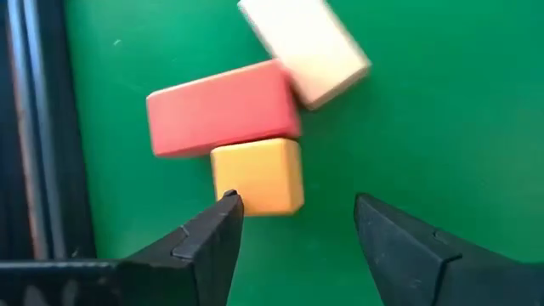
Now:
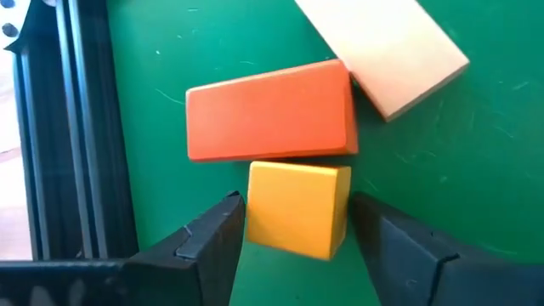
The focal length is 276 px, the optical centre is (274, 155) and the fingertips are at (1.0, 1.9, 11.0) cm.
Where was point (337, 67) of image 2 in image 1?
[275, 64]
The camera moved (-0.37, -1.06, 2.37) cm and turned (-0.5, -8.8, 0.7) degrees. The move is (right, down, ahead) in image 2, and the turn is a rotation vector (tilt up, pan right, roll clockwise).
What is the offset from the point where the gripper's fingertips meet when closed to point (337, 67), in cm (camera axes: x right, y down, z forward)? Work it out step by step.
Same point in image 1: (275, 64)
Lens distortion: small
With the camera's turn undone = (275, 64) rotated by (0.5, 8.8, -0.7) degrees = (317, 60)
Disparity in x = 317 − 337 = -20 px
Pixels from centre = 317 − 274 = 43 px
Depth = (focal length × move right − pixels from centre × move ahead) / disparity = (276 × (-0.37) − 43 × 2.37) / (-20) = (-102.12 − 101.91) / (-20) = -204.03 / (-20) = 10.2 cm
Right of the camera = (x − centre x) × depth / focal length = (337 − 274) × 10.2 / 276 = 2.3 cm
Down from the camera = (y − centre y) × depth / focal length = (67 − 155) × 10.2 / 276 = -3.3 cm
From the fingertips = (right, down, depth) − fingertips = (2.3, -3.3, 10.2) − (1.0, 1.9, 11.0) = (1.3, -5.2, -0.8) cm
Between the fingers? no
